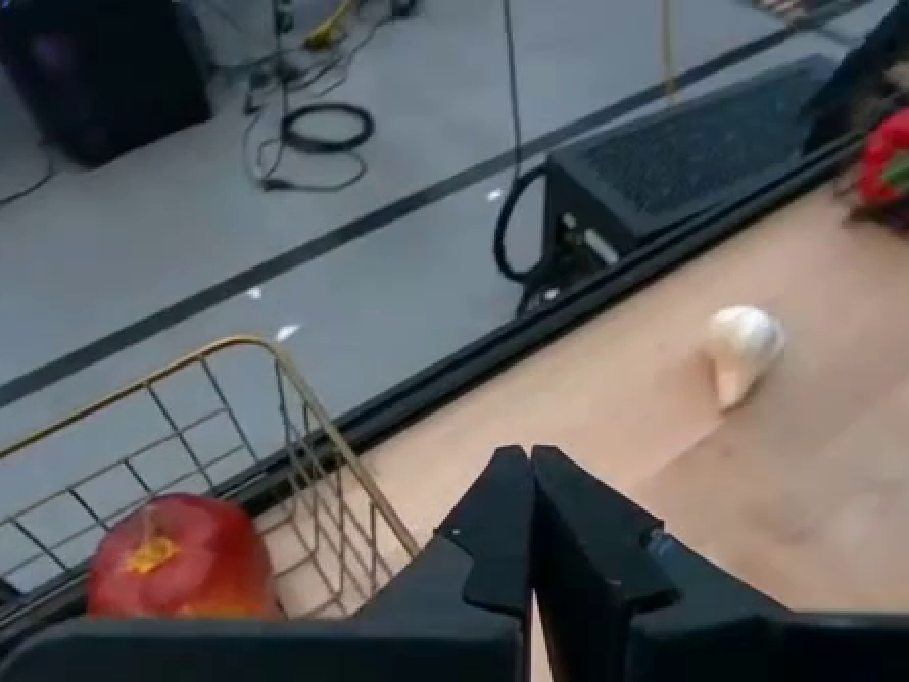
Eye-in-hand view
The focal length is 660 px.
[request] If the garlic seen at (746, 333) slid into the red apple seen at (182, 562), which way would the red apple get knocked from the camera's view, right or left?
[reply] Left.
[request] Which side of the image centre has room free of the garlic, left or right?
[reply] Left.
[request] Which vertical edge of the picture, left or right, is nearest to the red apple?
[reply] Left.
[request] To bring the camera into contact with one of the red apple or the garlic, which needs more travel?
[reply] The garlic.
